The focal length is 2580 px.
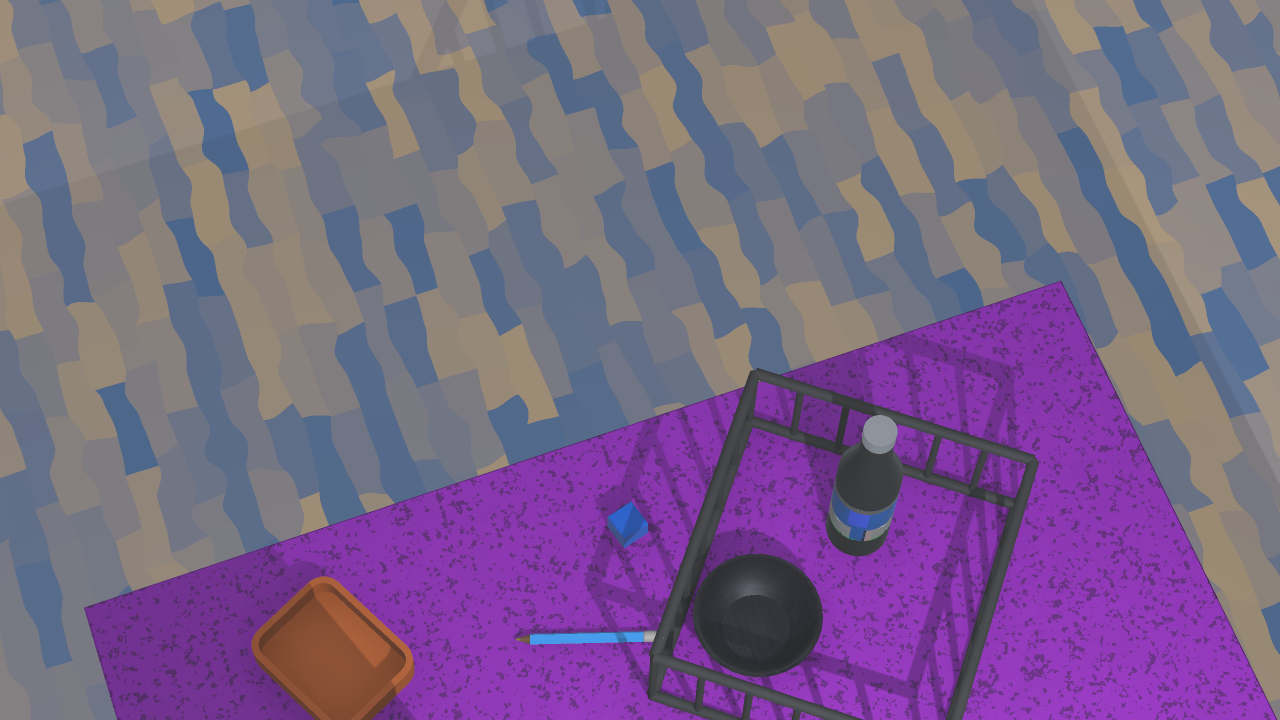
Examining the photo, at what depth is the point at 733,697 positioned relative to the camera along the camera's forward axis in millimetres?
2404

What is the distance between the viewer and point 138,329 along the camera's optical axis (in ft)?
11.002

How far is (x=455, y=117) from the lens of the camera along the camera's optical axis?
3.495m

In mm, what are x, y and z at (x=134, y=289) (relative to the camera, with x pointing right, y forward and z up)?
(-662, 3378, 92)

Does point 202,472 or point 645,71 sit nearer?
point 202,472

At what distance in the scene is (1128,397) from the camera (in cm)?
333.0

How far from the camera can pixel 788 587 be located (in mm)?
2433

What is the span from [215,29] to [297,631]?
53.44 inches

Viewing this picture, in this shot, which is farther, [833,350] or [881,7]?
[881,7]

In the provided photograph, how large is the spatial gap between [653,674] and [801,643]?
0.161m

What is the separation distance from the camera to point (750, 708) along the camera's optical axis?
233.1cm

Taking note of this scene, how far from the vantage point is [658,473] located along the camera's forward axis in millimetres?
2499

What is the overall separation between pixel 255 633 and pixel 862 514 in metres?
0.573

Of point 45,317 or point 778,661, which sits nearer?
point 778,661

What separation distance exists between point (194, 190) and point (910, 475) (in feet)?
4.339

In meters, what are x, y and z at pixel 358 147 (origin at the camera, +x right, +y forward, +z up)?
(-0.379, 3.473, 0.286)

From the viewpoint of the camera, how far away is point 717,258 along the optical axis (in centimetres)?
340.9

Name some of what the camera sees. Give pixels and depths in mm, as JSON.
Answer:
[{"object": "block", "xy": [627, 524], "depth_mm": 2446}, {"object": "pencil", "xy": [589, 637], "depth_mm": 2417}]
